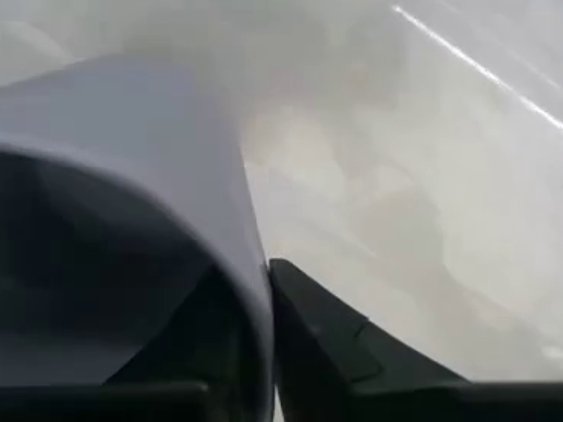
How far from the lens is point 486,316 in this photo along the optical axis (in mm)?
238

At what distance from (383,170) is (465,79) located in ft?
0.146

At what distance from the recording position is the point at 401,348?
72 mm

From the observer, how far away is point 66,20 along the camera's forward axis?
17.3cm

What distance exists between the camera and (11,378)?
118 mm

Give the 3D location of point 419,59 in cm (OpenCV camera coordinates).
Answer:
(5.0, -5.6, 18.7)

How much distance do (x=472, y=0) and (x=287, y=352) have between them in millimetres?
149

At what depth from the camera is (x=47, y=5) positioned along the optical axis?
170 millimetres

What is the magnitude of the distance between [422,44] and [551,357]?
0.162m

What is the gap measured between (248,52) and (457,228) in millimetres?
114

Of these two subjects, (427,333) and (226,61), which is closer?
(226,61)

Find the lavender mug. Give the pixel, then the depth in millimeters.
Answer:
(40, 245), 150 millimeters

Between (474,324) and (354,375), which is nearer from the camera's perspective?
(354,375)

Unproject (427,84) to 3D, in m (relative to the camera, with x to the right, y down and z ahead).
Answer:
(0.054, -0.048, 0.191)

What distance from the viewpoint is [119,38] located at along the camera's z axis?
17.7 centimetres

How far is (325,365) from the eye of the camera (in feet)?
0.229

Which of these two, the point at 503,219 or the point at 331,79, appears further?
the point at 503,219

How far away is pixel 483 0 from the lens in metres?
0.179
